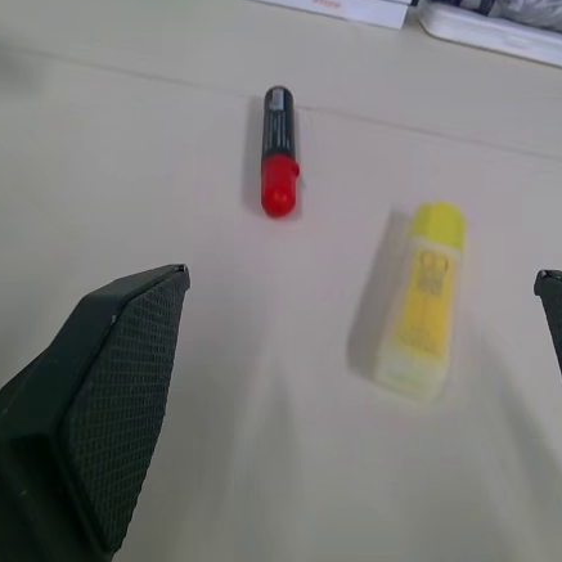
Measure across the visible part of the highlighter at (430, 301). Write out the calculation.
Physical size ≈ 2.1 cm
Opposite edges: (396, 292), (453, 307)
Size in pixels = sqrt((453 - 396)^2 + (307 - 292)^2) = 59 px
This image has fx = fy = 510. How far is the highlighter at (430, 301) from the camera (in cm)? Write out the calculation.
Distance from the camera = focal length * physical size / size in pixels = 510 * 2.1 / 59 = 18.2 cm
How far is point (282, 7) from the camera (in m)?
0.52
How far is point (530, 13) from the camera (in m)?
0.56
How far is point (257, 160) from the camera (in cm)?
26.6
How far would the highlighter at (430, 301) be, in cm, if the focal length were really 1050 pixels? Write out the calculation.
Distance from the camera = focal length * physical size / size in pixels = 1050 * 2.1 / 59 = 37.4 cm
